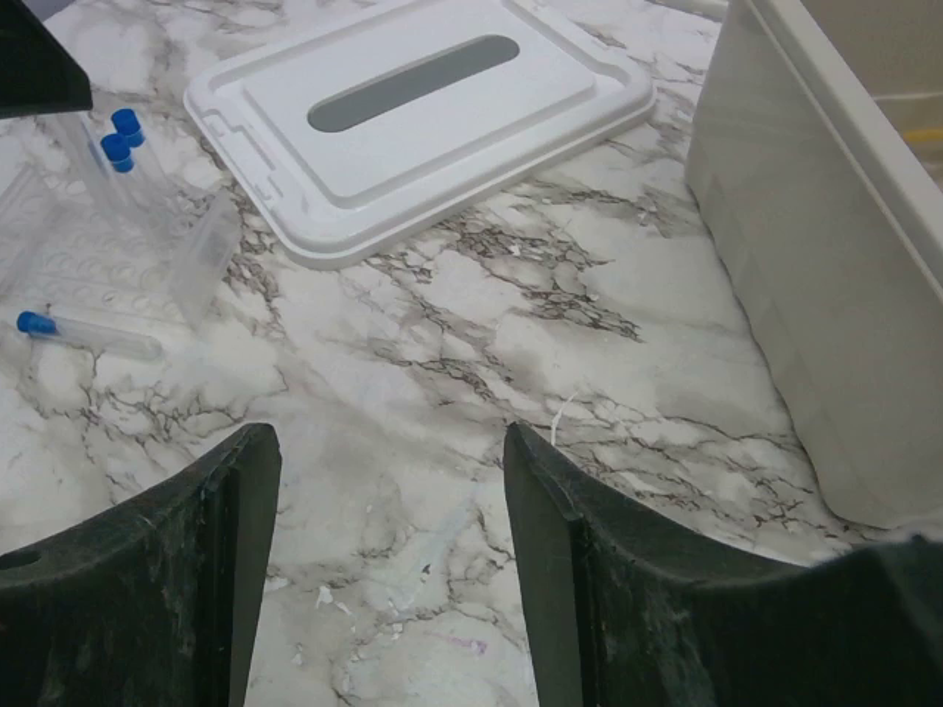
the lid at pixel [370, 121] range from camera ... 0.429 m
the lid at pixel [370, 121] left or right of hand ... left
